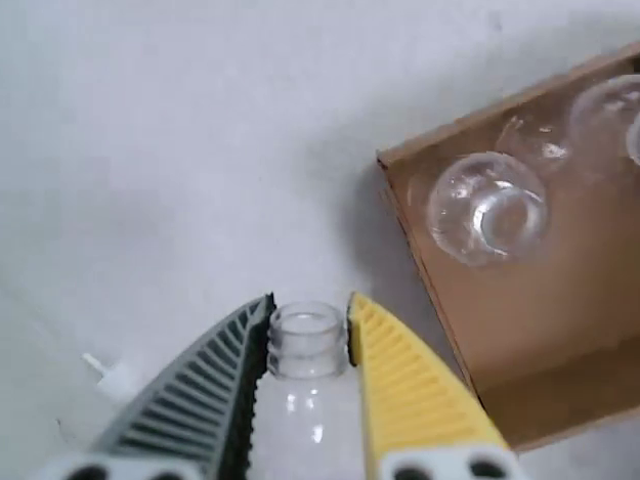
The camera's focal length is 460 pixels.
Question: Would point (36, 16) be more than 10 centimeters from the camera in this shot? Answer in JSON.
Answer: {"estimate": true}

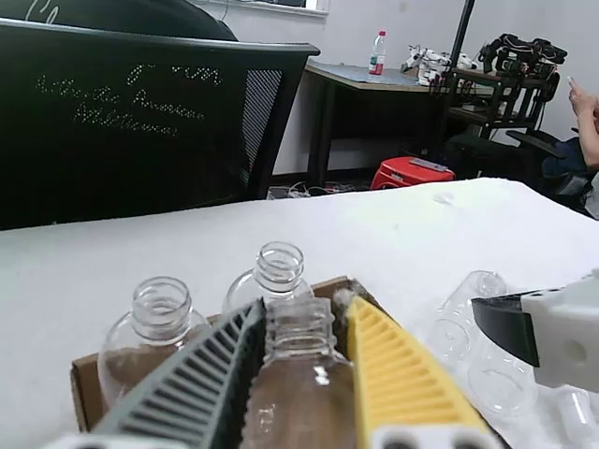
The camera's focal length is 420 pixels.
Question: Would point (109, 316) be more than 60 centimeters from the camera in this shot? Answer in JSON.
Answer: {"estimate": false}

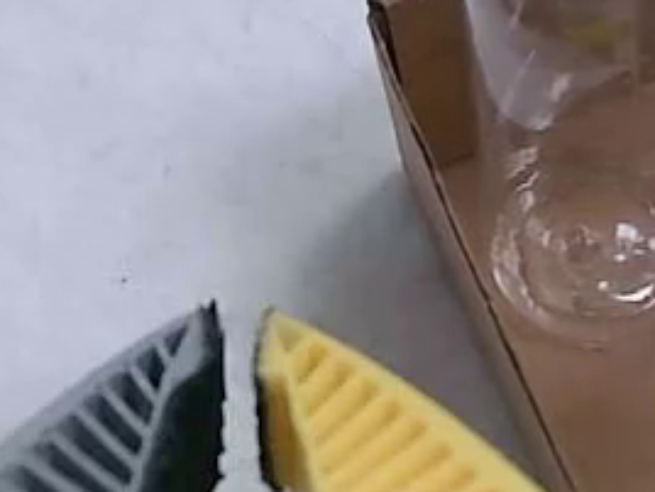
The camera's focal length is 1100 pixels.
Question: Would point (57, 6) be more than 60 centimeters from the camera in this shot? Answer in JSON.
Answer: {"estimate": false}

